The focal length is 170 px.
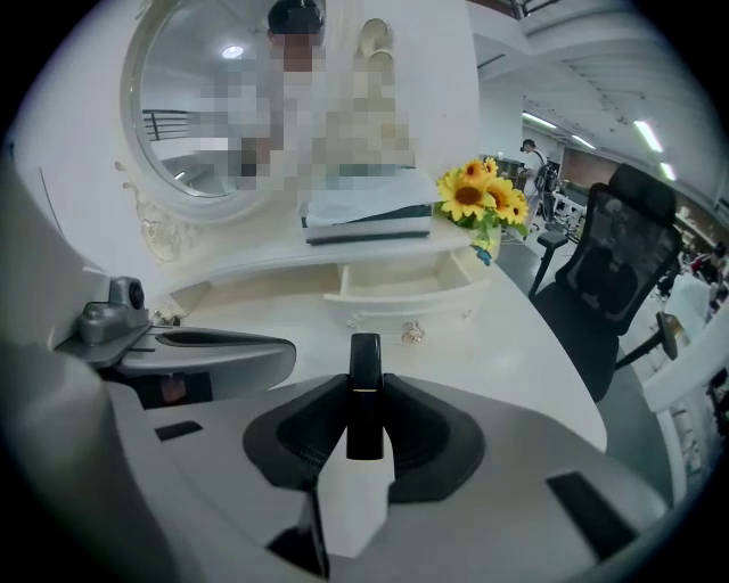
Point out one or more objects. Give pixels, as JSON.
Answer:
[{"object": "slim black makeup tube", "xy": [365, 394]}]

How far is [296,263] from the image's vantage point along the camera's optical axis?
0.211 metres

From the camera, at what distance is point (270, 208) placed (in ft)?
0.873

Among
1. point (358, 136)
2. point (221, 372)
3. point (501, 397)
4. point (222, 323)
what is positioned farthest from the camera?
point (222, 323)

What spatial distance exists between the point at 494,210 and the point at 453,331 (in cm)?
16.7

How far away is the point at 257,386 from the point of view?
0.088m

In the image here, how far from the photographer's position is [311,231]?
0.667 feet

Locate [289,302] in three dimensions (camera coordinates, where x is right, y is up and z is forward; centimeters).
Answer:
(-13.0, -1.9, 27.9)

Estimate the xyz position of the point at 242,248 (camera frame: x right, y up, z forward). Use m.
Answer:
(-0.228, 0.078, 0.273)

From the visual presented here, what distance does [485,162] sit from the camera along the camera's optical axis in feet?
0.667

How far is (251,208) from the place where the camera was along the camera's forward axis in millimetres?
255

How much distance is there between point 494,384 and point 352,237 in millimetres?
238

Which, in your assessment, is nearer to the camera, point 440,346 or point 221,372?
point 221,372

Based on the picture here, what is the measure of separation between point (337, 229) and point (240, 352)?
0.163 meters

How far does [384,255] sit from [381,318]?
75mm

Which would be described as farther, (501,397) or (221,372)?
(501,397)

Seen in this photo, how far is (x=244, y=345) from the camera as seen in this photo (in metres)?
0.087

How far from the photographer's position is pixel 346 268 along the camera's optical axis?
0.208 metres
